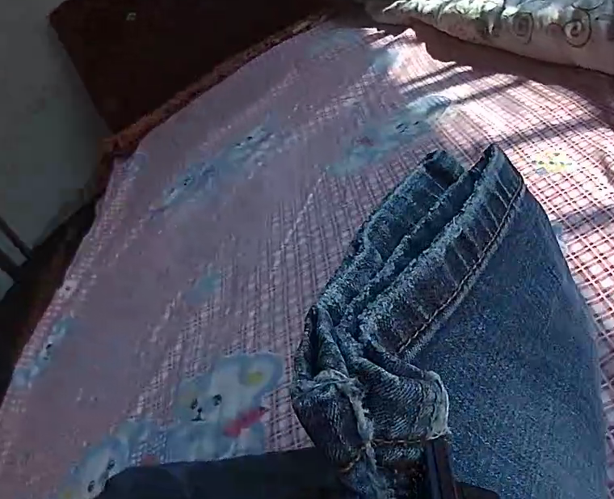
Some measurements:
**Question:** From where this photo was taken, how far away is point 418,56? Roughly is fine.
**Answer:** Approx. 84 centimeters

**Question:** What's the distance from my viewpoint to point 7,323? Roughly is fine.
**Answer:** Approx. 120 centimeters

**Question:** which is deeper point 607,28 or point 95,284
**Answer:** Point 95,284

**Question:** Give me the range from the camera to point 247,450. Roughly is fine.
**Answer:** Approx. 35 centimeters

